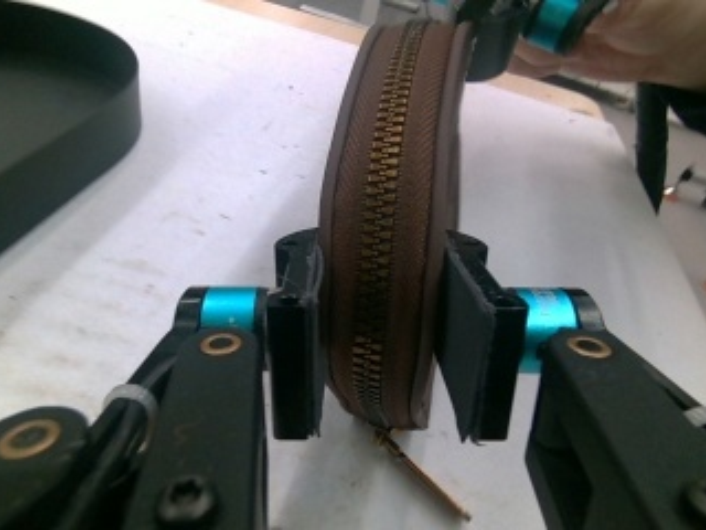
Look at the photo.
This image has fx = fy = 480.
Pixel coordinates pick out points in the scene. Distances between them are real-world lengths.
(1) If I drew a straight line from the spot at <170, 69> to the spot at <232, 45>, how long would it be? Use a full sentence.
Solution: The segment joining the spot at <170, 69> and the spot at <232, 45> has a length of 69 mm.
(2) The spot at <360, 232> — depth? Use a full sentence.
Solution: The spot at <360, 232> appears at a camera distance of 92 mm.
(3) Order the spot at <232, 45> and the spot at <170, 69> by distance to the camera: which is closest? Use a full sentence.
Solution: Weighing the spot at <232, 45> against the spot at <170, 69> for camera distance, the nearer is the spot at <170, 69>.
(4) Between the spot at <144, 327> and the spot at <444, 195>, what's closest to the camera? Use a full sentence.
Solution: Weighing the spot at <144, 327> against the spot at <444, 195> for camera distance, the nearer is the spot at <444, 195>.
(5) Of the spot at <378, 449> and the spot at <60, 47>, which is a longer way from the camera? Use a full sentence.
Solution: Of the spot at <378, 449> and the spot at <60, 47>, the one with the larger depth is the spot at <60, 47>.
